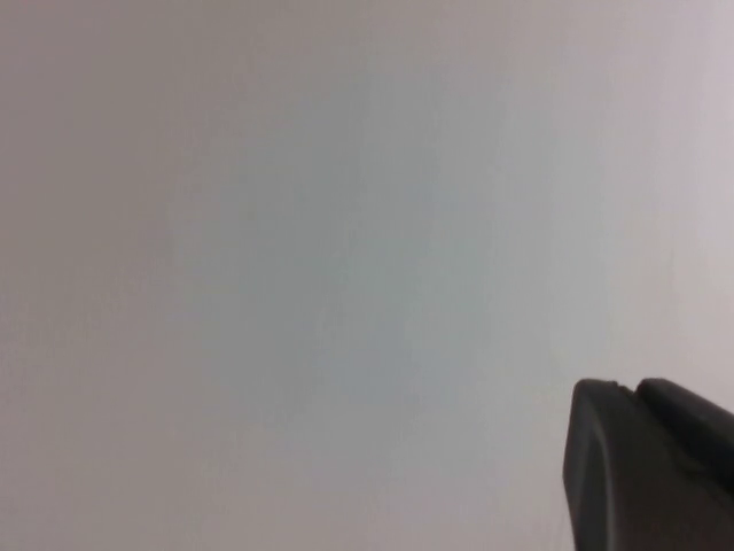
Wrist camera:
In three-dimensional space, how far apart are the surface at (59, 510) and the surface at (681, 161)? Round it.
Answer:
About 58 cm
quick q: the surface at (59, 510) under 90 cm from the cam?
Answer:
Yep
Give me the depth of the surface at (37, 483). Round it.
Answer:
About 59 cm
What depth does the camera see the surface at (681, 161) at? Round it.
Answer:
About 55 cm
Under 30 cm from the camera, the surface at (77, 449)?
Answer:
Nope
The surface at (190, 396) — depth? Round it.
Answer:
About 58 cm
